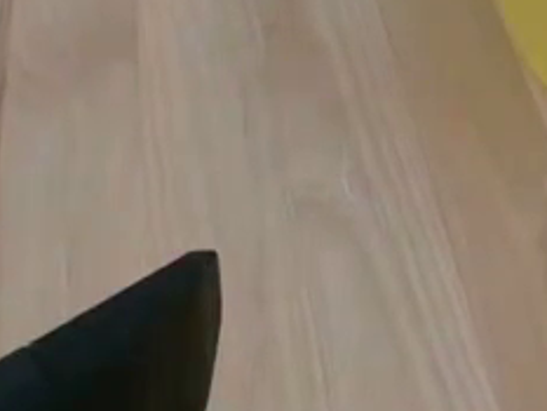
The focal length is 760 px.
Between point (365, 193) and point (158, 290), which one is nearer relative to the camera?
point (158, 290)

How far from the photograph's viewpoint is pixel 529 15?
0.891 feet

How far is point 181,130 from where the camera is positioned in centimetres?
26.4

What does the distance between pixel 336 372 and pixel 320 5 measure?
14.9cm

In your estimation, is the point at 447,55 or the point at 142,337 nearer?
the point at 142,337

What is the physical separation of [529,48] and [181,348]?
0.227 meters

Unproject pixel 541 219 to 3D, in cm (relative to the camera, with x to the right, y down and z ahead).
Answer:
(8.8, 0.5, 24.2)

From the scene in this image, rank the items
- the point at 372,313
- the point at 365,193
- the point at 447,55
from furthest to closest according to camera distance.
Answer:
the point at 447,55, the point at 365,193, the point at 372,313

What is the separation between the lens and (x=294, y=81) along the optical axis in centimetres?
27.6

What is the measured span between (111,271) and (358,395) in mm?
82

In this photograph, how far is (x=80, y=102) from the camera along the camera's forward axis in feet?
0.890

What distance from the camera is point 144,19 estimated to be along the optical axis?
29.3cm

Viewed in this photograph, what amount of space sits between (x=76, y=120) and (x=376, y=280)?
0.382 ft

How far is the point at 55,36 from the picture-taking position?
0.948 feet

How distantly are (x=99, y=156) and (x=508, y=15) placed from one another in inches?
6.48

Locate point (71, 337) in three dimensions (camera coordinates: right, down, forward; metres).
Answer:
(-0.020, 0.013, 0.081)

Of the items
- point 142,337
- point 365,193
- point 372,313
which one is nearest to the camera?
point 142,337

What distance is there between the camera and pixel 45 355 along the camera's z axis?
3.01 inches

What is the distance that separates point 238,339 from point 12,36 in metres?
0.148

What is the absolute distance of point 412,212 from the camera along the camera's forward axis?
9.65 inches

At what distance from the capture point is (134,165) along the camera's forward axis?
0.257 meters

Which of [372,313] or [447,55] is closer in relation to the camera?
[372,313]

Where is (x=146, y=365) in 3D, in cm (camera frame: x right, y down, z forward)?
(-1.3, 1.6, 8.2)
